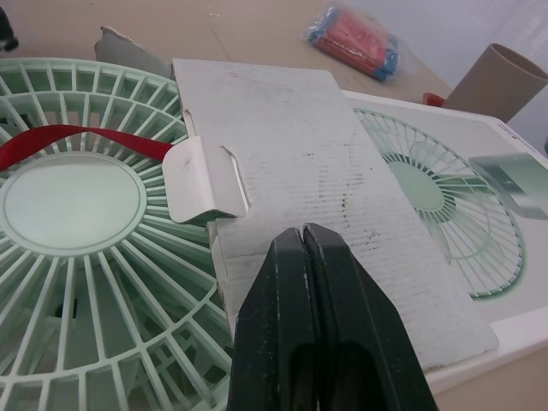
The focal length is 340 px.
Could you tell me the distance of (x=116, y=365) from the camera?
8.1cm

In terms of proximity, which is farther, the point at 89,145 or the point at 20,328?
the point at 89,145

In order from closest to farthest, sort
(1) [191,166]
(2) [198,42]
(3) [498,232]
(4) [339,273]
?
1. (4) [339,273]
2. (1) [191,166]
3. (3) [498,232]
4. (2) [198,42]

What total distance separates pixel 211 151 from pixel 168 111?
3.5 cm

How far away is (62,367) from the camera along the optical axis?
0.260ft

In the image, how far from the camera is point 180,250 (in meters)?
0.105

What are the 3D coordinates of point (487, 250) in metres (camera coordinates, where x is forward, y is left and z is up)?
(0.143, -0.090, -0.017)

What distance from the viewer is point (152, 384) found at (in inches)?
3.18

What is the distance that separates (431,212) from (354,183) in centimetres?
4.0

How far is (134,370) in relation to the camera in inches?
3.29

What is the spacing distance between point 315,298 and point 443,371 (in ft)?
0.188

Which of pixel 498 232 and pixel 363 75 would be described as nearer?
pixel 498 232

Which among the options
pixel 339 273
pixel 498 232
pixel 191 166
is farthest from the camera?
pixel 498 232

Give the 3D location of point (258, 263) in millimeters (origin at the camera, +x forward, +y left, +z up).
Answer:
(101, 5, -16)

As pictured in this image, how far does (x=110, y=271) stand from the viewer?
3.71 inches

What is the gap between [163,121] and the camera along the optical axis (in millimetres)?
135

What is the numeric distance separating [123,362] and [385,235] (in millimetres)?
91

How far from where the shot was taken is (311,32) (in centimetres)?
41.4

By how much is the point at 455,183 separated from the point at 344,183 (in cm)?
7.3

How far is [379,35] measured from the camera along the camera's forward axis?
435 millimetres

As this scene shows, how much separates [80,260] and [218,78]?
95 millimetres

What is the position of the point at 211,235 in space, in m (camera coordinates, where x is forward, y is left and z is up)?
(0.103, 0.019, -0.008)

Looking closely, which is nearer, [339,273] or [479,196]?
[339,273]
